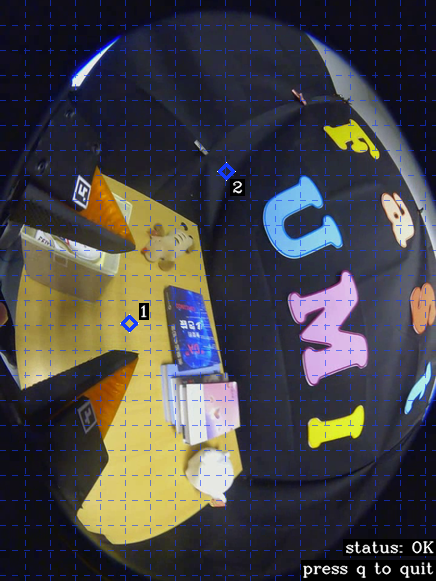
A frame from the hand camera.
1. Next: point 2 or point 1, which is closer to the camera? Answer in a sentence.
Between point 1 and point 2, the nearer to the camera turns out to be point 1.
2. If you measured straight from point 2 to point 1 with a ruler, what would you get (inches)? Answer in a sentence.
The vector from point 2 to point 1 has a length of 37.5 inches.
